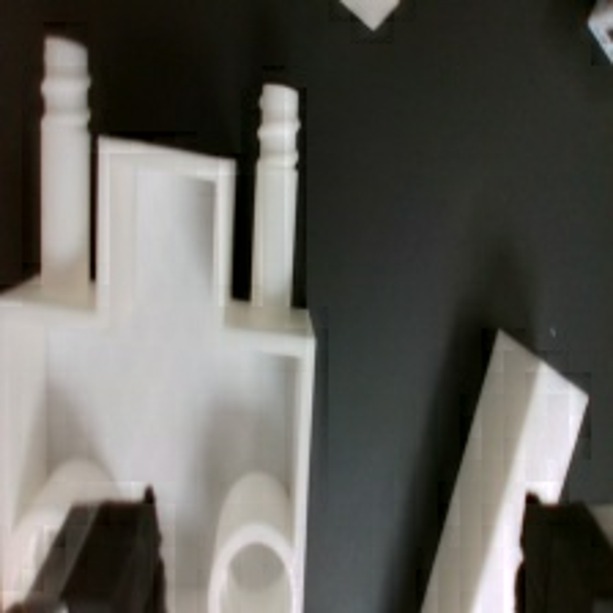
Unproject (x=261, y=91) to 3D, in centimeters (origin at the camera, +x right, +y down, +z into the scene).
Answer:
(-1.9, -4.5, 16.4)

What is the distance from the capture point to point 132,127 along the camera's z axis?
160 mm

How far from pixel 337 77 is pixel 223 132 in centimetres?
4.5

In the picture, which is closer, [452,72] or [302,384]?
[302,384]

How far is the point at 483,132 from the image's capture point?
17.4cm

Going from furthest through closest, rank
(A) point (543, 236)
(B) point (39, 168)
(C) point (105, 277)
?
(A) point (543, 236), (B) point (39, 168), (C) point (105, 277)

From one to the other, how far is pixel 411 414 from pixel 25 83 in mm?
164

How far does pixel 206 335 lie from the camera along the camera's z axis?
16.7 centimetres

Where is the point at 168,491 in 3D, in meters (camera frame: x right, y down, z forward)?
(-0.057, 0.042, 0.172)

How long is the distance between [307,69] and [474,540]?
12.1 centimetres

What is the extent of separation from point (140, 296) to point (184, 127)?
0.129 ft

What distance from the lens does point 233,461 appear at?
0.17 meters

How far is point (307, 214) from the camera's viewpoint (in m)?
0.17

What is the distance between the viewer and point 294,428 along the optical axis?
0.554ft

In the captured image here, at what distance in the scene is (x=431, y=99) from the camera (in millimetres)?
171

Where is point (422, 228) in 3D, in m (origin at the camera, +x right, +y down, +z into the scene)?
(0.045, -0.017, 0.176)

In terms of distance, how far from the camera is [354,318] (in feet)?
0.58

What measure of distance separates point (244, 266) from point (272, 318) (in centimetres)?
2.4

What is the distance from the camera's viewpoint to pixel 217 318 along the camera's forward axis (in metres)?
0.14

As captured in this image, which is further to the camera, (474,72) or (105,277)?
(474,72)

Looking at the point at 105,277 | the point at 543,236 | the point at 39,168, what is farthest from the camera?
the point at 543,236

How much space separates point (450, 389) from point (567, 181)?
6.8 centimetres

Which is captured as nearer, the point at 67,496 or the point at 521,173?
the point at 67,496
